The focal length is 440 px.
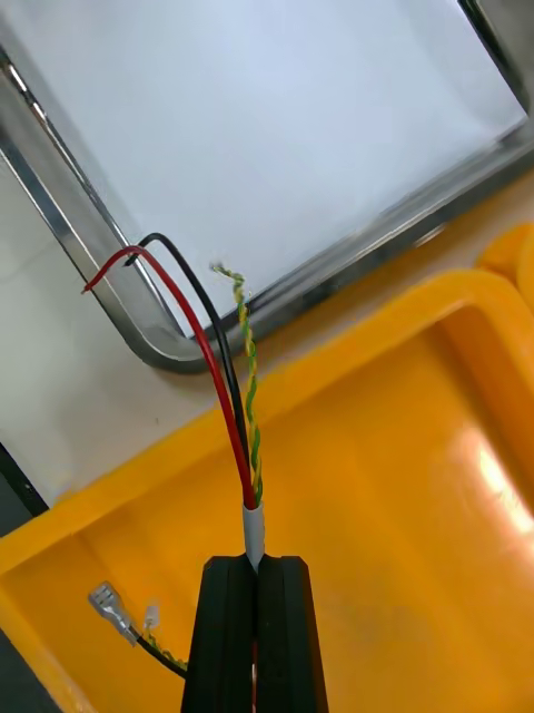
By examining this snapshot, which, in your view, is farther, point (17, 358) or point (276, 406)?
point (17, 358)

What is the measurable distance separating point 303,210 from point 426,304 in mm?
96

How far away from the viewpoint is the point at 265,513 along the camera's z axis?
0.904ft

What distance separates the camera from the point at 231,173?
241 mm

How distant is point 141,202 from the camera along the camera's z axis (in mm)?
249

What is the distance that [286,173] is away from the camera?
23.8cm

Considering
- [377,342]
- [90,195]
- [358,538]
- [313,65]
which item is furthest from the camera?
[358,538]

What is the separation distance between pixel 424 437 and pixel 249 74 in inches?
8.78

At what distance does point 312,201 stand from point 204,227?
0.062 metres

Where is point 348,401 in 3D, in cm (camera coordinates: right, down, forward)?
(5.3, 2.7, 25.7)

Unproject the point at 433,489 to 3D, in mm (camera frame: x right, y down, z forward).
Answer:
(105, 80, 261)

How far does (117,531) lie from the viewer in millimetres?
290

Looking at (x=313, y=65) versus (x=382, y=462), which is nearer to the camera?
(x=313, y=65)

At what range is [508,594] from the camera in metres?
0.268

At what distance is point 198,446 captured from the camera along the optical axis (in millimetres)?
202

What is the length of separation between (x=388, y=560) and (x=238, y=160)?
0.254 meters

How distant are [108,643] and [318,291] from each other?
24.8cm

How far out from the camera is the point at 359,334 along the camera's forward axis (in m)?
0.185

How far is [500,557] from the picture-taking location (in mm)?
264

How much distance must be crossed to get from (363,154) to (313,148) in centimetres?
2.7

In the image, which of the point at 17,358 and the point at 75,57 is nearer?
the point at 75,57

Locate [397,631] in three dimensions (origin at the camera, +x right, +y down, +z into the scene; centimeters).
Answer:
(9.0, 17.7, 28.0)

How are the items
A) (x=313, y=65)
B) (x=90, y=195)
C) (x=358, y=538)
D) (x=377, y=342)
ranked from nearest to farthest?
(x=377, y=342) < (x=313, y=65) < (x=90, y=195) < (x=358, y=538)
